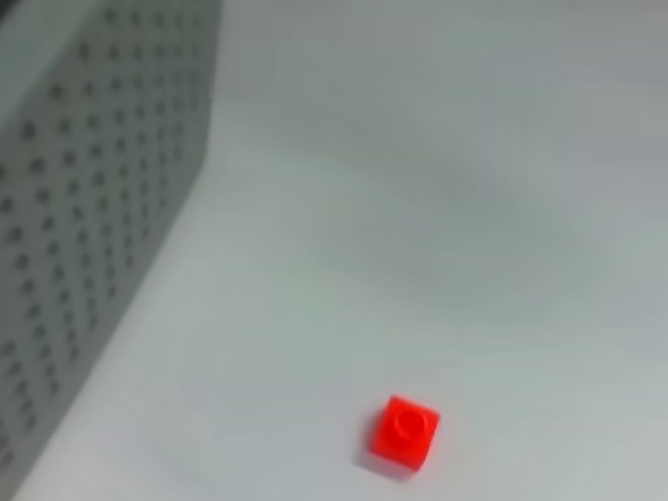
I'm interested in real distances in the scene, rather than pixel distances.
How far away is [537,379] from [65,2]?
0.200 meters

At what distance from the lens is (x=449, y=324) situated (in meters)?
0.334

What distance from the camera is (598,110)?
38.4 cm

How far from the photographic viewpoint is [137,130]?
9.93 inches

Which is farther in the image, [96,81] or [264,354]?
[264,354]

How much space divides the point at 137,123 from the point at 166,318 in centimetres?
8.7

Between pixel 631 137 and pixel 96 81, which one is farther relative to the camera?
pixel 631 137

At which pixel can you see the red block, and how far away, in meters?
(403, 431), 0.303 meters

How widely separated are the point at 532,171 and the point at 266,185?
0.089 m

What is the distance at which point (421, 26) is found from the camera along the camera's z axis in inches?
15.49

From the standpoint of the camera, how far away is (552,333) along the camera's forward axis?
0.337 meters

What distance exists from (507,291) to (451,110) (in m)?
0.070

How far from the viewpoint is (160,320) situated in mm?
322

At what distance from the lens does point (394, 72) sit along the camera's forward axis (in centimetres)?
38.1

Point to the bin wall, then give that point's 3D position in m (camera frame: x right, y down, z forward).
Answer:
(24, 284), at (-0.063, 0.007, 0.221)

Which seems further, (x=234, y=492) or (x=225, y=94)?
(x=225, y=94)

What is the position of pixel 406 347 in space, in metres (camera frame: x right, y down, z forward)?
(0.022, 0.029, 0.328)

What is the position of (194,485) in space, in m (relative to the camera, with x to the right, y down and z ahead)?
(-0.038, 0.065, 0.298)

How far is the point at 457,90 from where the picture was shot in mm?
380
